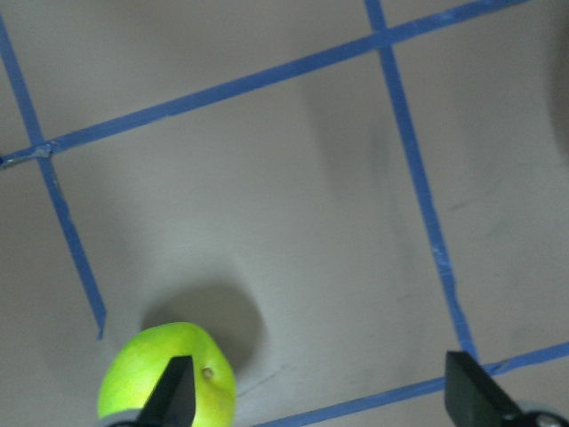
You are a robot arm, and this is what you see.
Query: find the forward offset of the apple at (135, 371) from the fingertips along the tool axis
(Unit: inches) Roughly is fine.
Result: That'd be 3 in.
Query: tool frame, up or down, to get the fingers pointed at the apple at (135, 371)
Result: Go down.
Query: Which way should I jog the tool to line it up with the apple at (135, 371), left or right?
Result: I'm going with left.
